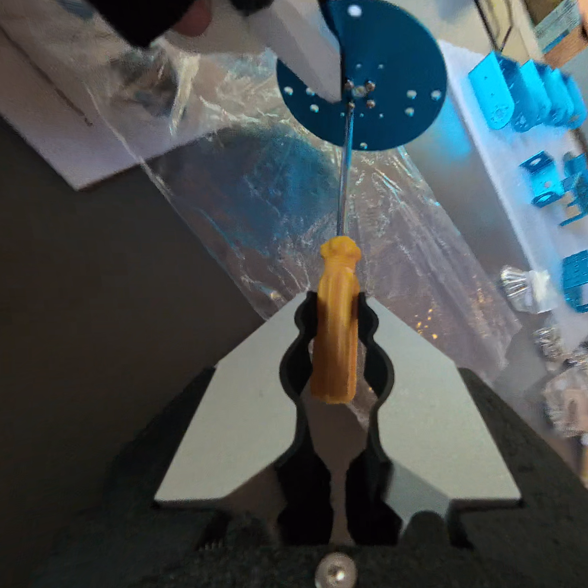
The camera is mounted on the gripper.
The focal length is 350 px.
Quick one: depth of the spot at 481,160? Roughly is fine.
31 centimeters.
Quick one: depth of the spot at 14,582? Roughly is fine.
10 centimeters.
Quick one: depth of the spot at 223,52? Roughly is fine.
15 centimeters.
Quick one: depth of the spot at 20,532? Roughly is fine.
10 centimeters.
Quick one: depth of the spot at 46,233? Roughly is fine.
14 centimeters.
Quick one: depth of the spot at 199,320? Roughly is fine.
15 centimeters.
